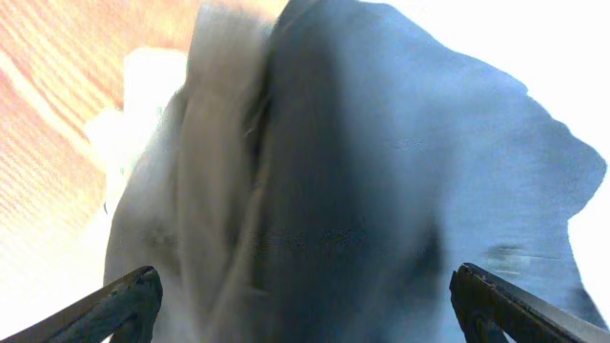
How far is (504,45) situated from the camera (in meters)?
0.337

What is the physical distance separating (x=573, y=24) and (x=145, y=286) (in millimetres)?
411

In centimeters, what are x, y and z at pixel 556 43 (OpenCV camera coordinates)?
(25.4, -13.2, 31.4)

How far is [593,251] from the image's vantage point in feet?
1.422

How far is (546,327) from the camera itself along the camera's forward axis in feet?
0.203

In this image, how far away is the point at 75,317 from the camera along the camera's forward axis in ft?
0.208

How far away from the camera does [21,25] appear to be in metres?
0.227

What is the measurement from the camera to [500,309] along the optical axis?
0.074 m

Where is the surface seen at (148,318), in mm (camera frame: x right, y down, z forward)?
(-47, 43, 90)

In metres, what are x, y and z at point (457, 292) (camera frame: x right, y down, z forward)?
(0.045, 0.036, 0.092)

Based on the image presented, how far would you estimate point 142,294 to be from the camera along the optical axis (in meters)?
0.085

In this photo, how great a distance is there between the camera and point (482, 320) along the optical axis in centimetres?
8.1

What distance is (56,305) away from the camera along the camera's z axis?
0.210 meters
